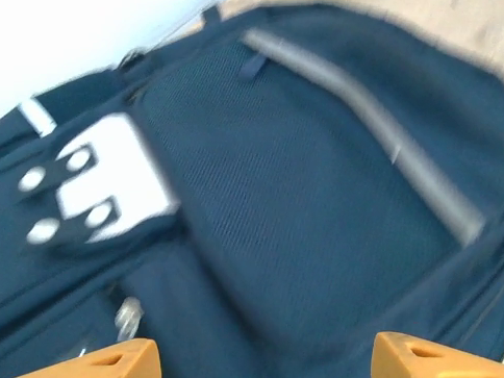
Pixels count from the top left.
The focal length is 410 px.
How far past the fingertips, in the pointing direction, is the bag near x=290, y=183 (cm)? approx. 15.6 cm
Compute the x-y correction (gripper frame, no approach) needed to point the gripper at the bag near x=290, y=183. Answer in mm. right: 16 mm and down: 24 mm
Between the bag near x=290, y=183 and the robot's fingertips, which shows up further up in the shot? the bag near x=290, y=183
